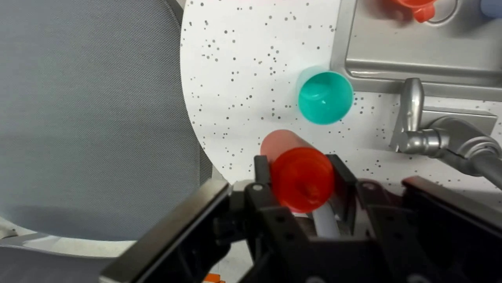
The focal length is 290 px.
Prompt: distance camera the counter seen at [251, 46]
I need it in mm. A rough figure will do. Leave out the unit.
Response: 306

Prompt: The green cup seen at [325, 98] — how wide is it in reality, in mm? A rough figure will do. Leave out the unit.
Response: 47

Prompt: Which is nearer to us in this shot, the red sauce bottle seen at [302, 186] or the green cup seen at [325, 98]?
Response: red sauce bottle

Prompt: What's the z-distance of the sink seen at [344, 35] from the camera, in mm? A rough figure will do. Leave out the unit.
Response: 286

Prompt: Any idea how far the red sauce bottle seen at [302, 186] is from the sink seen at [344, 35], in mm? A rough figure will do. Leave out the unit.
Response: 197

